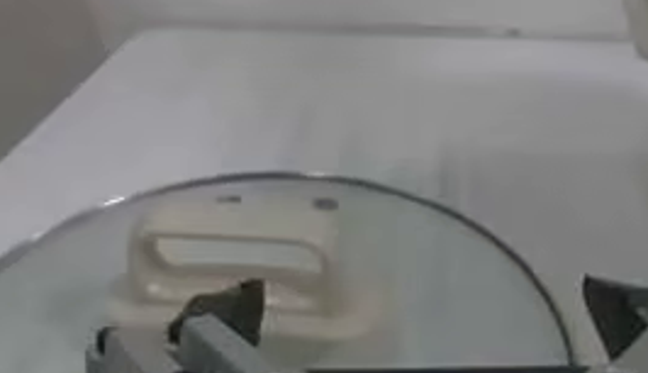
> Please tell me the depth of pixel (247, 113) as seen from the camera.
56.6 centimetres
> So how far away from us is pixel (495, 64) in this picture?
62.6 centimetres
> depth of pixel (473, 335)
35.7 centimetres
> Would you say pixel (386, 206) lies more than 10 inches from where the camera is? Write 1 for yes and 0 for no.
1
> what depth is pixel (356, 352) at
35.3 centimetres
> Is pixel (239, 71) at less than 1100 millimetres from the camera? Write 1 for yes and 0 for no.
1
